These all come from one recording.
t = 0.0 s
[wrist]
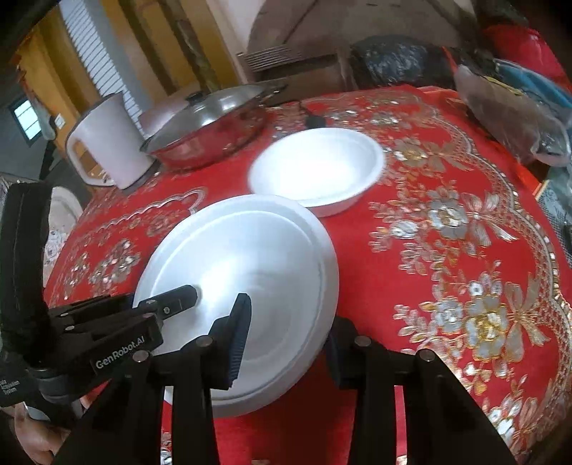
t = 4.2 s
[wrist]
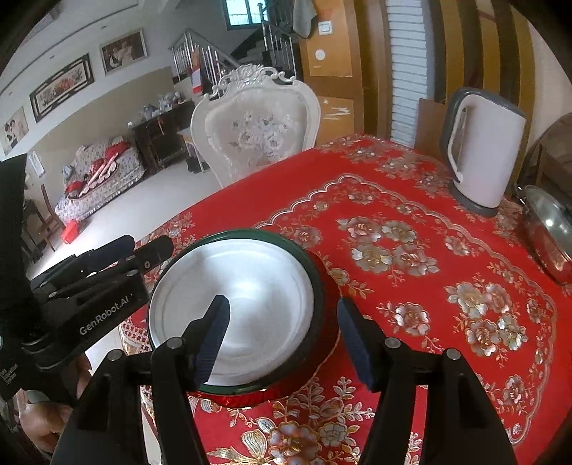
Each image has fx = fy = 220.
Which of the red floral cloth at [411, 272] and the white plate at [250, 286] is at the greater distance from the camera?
the red floral cloth
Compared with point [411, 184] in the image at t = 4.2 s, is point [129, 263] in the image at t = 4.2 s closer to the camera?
yes
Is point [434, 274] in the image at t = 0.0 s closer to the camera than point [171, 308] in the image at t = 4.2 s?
yes
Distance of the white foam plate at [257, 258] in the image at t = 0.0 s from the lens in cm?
17.0 cm
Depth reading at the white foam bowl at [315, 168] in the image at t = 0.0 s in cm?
24.2 cm
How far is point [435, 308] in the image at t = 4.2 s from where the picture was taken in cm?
21.8 cm
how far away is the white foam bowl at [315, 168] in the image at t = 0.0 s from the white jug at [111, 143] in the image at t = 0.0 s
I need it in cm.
45.2 cm
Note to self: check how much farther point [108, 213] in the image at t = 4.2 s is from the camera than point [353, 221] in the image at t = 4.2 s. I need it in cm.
180.4 cm
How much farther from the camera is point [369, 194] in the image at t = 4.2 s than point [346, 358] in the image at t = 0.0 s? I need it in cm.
32.3 cm
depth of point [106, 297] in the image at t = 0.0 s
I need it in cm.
14.0 cm
